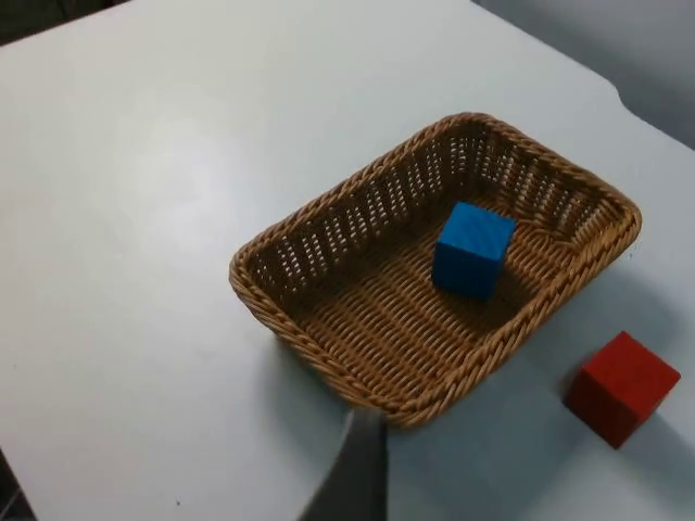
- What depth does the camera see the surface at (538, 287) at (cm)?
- approx. 55.1 centimeters
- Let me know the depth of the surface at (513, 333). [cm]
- approx. 45.1 centimeters
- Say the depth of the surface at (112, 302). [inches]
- approx. 21.5 inches
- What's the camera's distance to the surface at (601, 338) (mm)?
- approx. 533 millimeters
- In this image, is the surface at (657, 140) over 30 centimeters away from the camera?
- yep
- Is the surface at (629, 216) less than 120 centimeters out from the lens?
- yep
